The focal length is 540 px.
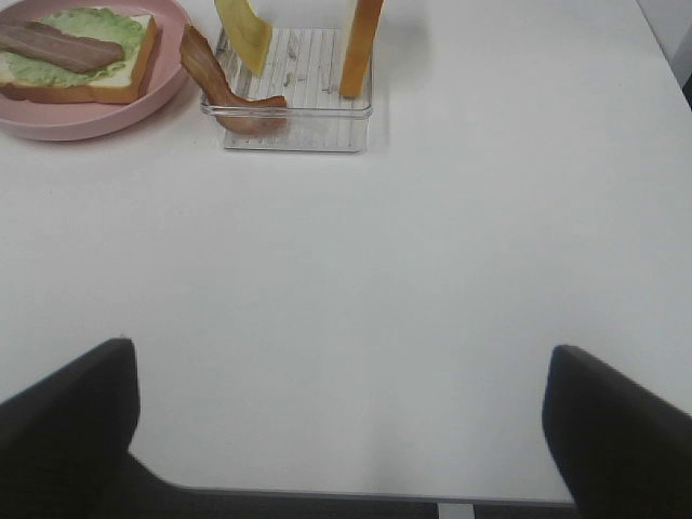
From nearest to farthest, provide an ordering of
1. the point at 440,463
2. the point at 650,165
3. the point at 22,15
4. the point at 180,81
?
the point at 440,463
the point at 650,165
the point at 180,81
the point at 22,15

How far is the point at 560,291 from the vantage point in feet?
1.22

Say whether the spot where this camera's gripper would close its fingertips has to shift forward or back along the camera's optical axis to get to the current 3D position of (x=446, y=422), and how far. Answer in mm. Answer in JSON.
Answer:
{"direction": "forward", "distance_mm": 201}

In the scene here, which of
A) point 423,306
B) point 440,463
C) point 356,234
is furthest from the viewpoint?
point 356,234

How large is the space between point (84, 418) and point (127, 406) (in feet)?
0.06

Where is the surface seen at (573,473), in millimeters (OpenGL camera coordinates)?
(45, -47, -109)

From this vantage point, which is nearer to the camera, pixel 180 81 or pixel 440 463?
pixel 440 463

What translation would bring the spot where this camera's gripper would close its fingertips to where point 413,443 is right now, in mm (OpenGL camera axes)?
(39, -87, -195)

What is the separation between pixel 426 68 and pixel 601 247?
0.23 meters

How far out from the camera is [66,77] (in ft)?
1.51

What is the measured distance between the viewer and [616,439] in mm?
95

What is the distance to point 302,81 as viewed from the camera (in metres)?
0.50

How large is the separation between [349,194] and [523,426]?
0.20 metres

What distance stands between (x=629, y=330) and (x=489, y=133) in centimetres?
19.2

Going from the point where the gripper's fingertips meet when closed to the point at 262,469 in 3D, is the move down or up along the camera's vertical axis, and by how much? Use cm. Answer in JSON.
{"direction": "down", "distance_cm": 9.9}

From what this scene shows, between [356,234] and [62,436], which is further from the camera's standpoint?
[356,234]

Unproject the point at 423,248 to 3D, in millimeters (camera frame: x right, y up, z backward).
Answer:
(56, -5, -392)

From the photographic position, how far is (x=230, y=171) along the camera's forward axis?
1.432 feet

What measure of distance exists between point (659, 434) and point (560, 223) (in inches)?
13.41

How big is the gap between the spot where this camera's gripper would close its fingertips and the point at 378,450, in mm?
214

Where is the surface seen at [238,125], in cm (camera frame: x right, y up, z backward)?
(-8.6, 9.1, -43.0)

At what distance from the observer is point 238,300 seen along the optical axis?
37.0 cm

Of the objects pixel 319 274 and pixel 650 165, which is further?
pixel 650 165

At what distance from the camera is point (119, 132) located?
0.46 meters

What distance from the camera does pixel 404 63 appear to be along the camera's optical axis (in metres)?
0.51

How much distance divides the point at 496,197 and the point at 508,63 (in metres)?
0.17

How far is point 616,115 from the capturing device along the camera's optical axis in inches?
18.42
